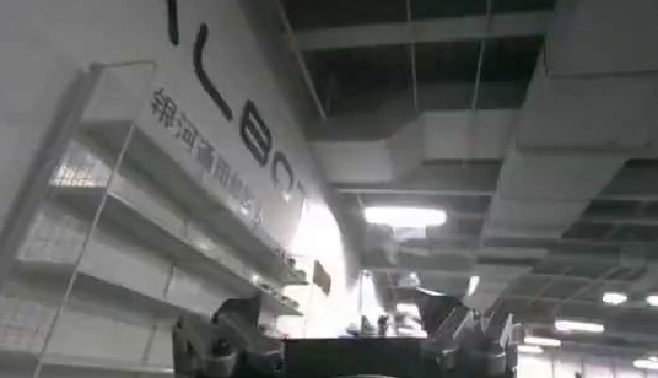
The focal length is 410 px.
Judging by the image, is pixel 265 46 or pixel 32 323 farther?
pixel 265 46

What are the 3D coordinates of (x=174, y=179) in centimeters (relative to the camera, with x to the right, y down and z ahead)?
(-89.9, -5.2, 235.5)

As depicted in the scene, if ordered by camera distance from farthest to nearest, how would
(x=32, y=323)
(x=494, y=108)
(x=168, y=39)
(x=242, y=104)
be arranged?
1. (x=494, y=108)
2. (x=242, y=104)
3. (x=168, y=39)
4. (x=32, y=323)

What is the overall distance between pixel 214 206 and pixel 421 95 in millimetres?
3820

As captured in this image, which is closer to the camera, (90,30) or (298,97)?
(90,30)

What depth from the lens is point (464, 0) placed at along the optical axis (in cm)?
405.5

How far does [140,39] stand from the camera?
2379mm

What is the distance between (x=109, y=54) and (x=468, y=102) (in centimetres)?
440.8

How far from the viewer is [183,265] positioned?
2796mm

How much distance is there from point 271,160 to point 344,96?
2.031m

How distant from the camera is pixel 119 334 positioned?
2.279 meters

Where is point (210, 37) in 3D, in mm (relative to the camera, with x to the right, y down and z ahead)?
(-912, -1161, 3147)

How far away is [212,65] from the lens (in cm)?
320.4

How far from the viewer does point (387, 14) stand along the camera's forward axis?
4204 millimetres

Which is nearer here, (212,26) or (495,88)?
(212,26)

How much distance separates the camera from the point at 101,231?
209.9 cm

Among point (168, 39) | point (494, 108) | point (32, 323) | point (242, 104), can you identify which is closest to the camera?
point (32, 323)

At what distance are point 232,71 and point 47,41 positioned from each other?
179.4 centimetres

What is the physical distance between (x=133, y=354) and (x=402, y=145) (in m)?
4.483

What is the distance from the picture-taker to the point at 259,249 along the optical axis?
11.784 ft

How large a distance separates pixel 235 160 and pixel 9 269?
7.161 feet

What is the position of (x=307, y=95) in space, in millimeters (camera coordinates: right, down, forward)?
(-299, -1282, 5640)

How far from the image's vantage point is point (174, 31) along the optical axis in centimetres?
270.7
